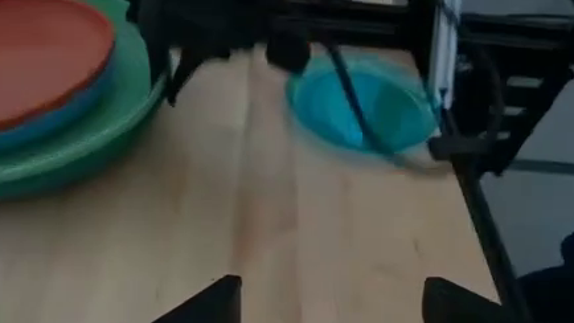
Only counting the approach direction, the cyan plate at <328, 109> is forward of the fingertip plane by 35.8cm.
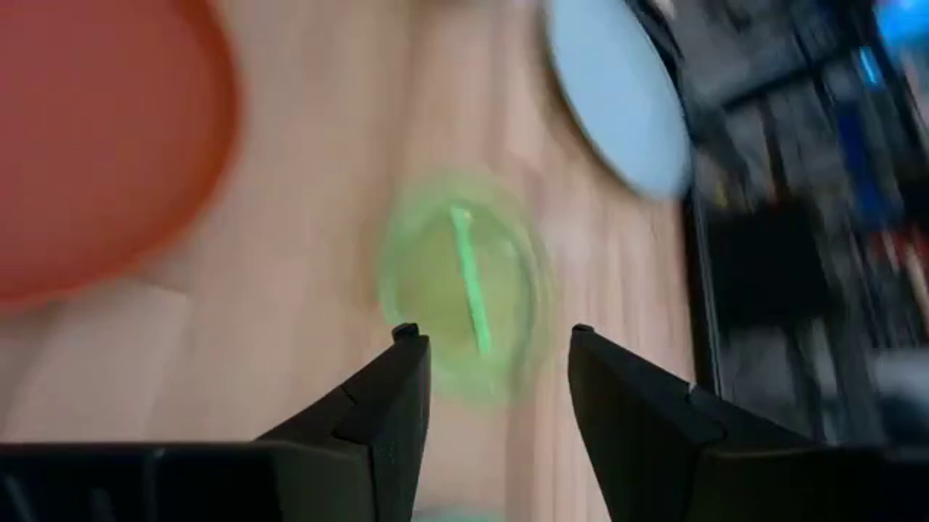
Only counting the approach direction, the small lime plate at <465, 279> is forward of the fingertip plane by 20.0cm.
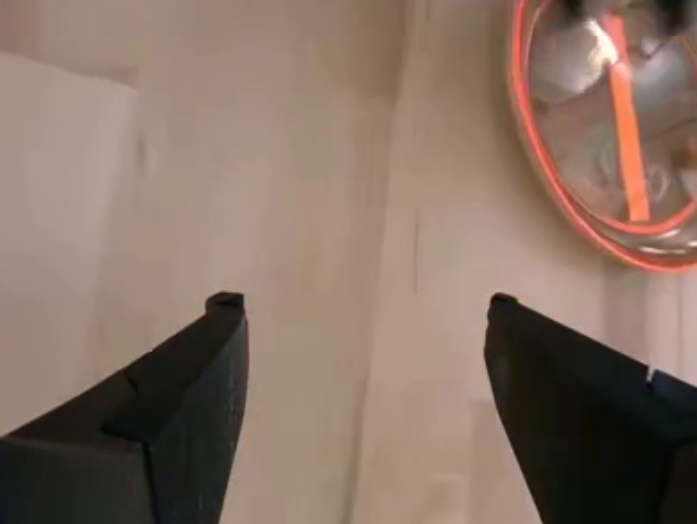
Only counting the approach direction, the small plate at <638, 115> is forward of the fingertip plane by 17.5cm.
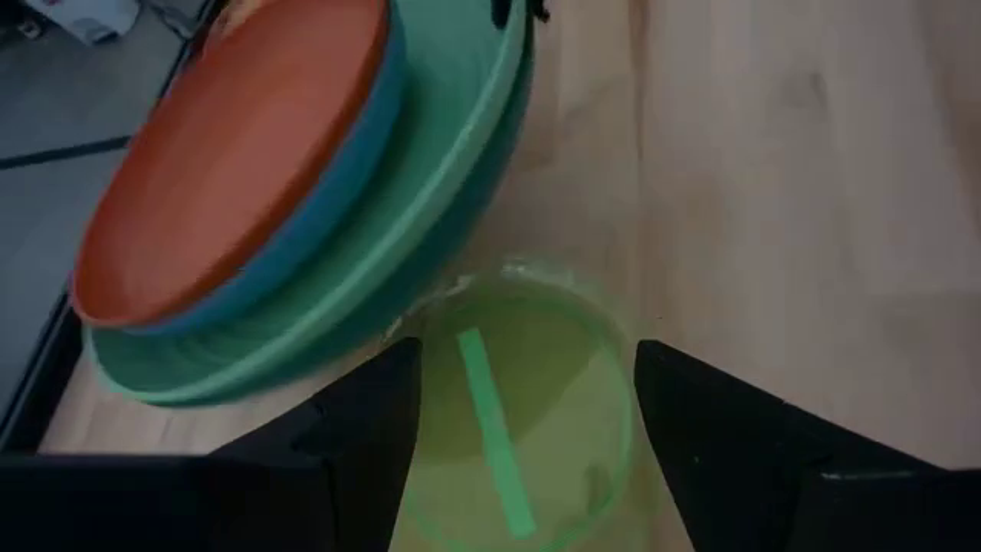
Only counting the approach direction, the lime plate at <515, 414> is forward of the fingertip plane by 10.0cm.
